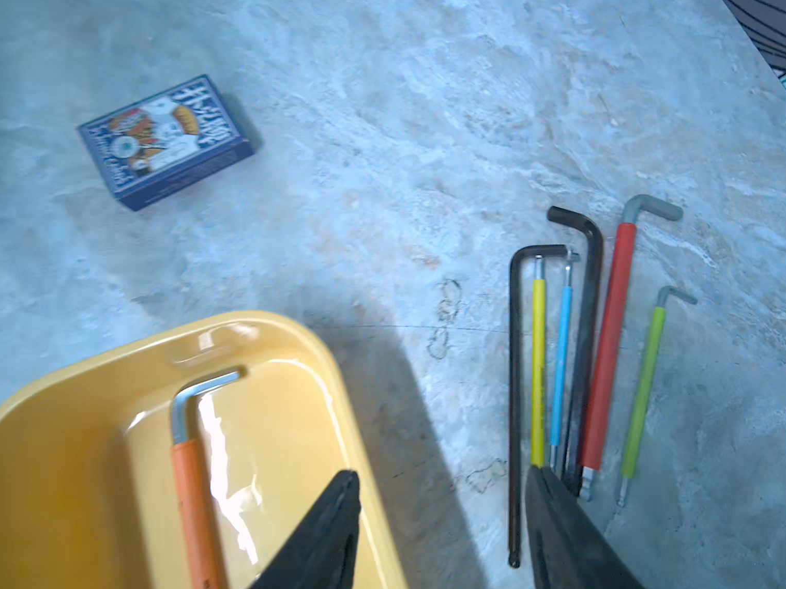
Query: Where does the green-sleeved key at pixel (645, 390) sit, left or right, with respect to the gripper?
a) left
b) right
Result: b)
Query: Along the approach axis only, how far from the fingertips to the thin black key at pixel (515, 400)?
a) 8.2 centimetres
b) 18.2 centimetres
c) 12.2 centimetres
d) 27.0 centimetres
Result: c)
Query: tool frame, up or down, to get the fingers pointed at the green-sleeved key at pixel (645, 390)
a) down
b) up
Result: a)
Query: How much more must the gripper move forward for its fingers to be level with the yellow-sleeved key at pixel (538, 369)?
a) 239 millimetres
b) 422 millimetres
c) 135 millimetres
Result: c)
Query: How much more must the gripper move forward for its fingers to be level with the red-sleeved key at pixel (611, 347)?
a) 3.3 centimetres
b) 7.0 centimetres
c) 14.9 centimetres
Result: c)
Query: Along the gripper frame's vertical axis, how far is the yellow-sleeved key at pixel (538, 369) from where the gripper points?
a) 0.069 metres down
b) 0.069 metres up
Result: a)
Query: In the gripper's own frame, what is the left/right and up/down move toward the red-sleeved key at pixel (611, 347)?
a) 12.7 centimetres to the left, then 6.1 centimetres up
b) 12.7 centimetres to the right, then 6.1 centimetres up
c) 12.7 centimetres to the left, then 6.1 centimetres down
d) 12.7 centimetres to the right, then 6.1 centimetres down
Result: d)
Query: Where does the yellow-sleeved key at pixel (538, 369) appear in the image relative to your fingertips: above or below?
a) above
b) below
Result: a)
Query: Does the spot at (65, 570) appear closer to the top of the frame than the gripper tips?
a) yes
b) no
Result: b)
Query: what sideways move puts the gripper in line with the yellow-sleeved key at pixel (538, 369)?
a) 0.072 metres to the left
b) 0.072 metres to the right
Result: b)
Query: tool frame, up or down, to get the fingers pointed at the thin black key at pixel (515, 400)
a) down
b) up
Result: a)
